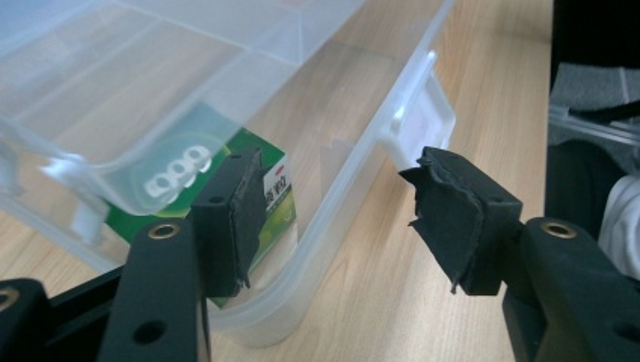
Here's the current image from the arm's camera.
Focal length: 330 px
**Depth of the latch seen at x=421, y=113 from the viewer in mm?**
Roughly 203 mm

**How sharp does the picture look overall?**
The picture looks somewhat soft and blurry.

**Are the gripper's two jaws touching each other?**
No, they are apart.

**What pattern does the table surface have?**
It has a light brown wood-grain pattern.

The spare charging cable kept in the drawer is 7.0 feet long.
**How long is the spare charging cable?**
7.0 feet

